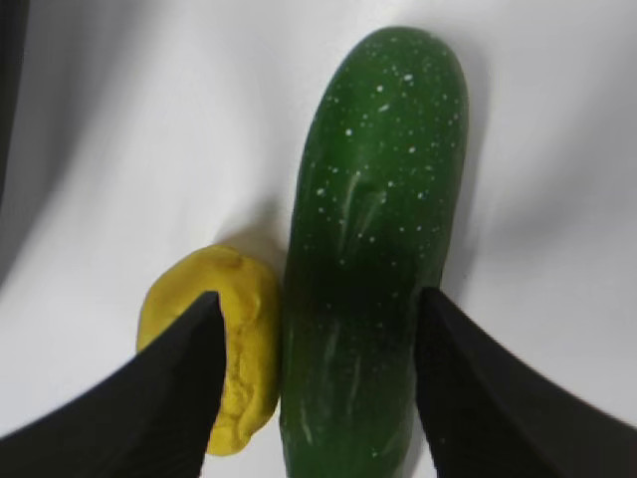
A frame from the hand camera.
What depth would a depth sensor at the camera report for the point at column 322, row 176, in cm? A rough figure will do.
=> About 11 cm
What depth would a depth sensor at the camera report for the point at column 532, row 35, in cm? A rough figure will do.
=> About 13 cm
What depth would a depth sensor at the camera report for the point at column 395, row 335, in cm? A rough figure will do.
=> About 12 cm
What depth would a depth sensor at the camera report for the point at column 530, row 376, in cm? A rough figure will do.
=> About 8 cm
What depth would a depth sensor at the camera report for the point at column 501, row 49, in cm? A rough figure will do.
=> About 13 cm
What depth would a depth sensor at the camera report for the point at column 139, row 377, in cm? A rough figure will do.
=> About 8 cm
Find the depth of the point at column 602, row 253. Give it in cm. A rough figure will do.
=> About 14 cm
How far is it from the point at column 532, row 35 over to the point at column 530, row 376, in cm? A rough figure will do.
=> About 9 cm
